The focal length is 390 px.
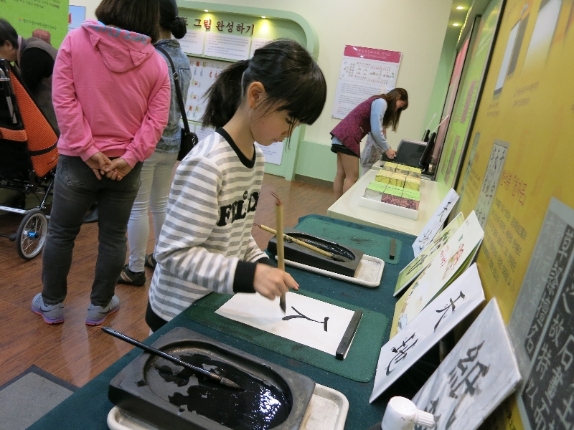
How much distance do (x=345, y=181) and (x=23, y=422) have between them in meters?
2.91

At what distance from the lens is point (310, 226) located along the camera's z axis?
139cm

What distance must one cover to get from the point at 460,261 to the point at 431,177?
2.34 metres

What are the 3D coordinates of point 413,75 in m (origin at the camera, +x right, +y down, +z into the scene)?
(1.48, -1.63, 4.59)

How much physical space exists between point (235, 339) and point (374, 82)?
4.56 meters

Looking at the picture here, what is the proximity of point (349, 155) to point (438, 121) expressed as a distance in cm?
215

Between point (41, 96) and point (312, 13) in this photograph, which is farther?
point (312, 13)

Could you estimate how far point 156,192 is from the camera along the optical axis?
2039mm

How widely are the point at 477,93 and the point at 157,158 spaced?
4.67 ft

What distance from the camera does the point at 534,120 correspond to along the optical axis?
2.30 feet

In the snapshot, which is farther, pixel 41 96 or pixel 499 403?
pixel 41 96

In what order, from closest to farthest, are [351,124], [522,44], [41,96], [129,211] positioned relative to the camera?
[522,44], [129,211], [41,96], [351,124]

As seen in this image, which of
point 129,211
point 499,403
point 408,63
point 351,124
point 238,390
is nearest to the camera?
point 499,403

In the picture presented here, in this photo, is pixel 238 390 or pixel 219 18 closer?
pixel 238 390

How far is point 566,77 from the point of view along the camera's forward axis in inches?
23.1

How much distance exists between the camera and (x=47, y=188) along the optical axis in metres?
2.51

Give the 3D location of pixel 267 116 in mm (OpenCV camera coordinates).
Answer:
(-42, -208, 829)

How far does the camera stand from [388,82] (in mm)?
4711

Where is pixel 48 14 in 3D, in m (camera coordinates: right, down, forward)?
(-1.66, -1.40, 2.74)

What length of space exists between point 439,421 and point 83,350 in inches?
56.6

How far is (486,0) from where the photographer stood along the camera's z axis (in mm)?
1979

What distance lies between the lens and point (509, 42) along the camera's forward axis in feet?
3.76

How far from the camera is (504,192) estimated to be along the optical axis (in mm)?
787
